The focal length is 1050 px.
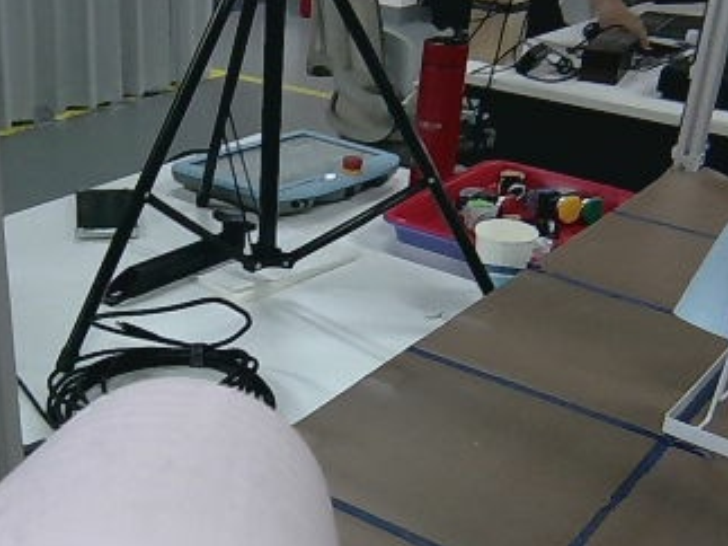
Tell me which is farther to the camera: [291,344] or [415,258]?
[415,258]

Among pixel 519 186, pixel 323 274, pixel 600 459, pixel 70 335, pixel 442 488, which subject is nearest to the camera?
pixel 442 488

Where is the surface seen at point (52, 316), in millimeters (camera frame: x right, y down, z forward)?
(-342, 48, 1130)

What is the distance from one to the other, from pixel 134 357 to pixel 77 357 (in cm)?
5.5

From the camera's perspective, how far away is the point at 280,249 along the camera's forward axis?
1.338 metres

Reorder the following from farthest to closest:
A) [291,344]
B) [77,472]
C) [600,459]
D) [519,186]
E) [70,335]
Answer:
[519,186] > [291,344] > [70,335] > [600,459] > [77,472]

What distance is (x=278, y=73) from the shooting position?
112.7 centimetres

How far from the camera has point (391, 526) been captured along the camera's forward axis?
71.1 cm

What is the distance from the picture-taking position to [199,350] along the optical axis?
1.040 meters

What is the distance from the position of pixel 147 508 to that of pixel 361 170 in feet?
4.660

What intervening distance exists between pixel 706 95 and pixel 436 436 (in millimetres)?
810

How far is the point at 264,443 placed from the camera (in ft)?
0.578

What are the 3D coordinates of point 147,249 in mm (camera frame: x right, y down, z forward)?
(-274, -30, 1313)

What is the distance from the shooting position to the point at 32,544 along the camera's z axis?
0.405 feet

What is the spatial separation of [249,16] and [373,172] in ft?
1.353

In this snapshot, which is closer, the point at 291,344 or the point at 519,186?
the point at 291,344

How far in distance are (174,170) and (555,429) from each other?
2.758 feet

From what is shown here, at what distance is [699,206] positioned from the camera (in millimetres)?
1354

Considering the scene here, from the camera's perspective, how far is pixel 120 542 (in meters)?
0.123

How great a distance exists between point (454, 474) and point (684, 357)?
12.12 inches

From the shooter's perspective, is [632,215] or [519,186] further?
[519,186]

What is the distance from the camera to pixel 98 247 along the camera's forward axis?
1315mm

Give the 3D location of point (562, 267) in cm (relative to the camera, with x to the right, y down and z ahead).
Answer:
(21.3, -0.5, 114.9)
